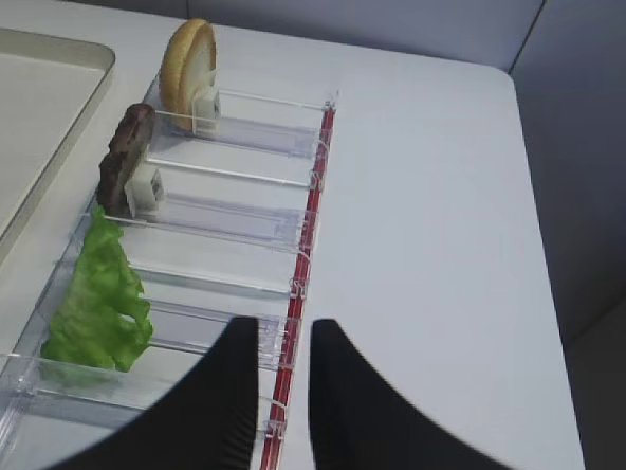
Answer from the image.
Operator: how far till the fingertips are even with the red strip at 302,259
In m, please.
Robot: 0.282
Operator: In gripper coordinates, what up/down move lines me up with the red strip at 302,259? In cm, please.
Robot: down 10.4
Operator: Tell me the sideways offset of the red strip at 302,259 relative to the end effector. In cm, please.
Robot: right 1.2
